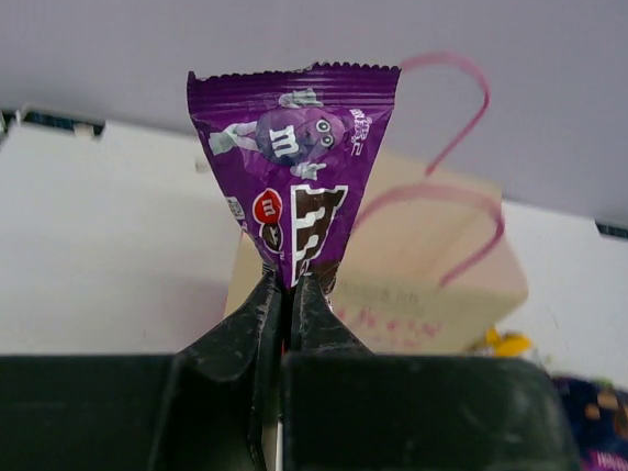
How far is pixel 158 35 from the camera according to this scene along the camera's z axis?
1.780ft

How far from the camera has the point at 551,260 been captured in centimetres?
72.1

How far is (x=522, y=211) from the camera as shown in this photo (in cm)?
77.1

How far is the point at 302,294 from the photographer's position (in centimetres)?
12.0

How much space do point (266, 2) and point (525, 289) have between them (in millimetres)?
430

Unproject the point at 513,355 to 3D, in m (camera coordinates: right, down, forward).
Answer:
(0.255, 0.153, 0.551)

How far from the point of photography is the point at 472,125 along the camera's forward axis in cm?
65.1

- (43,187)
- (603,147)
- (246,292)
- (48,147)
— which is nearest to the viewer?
(246,292)

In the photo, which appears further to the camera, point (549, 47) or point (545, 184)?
point (545, 184)

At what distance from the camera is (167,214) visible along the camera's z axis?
582 millimetres

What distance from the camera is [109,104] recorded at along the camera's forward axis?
24.80 inches

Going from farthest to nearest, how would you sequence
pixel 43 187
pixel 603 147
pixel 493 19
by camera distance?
pixel 603 147, pixel 43 187, pixel 493 19

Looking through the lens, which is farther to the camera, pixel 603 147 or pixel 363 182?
pixel 603 147

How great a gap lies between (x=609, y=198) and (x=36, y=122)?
0.95 m

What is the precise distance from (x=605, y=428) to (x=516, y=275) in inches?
12.64

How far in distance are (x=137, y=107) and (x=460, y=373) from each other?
0.69m

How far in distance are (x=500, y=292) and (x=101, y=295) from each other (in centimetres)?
42.8

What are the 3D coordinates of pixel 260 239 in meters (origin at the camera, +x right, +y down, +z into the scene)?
(-0.016, 0.001, 0.128)

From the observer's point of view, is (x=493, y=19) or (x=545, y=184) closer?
(x=493, y=19)

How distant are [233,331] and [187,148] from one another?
2.004 feet

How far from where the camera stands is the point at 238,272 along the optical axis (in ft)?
0.99

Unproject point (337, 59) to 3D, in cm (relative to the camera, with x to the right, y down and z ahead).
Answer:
(3.1, -23.4, 57.3)

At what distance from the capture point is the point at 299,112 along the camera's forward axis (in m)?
0.12
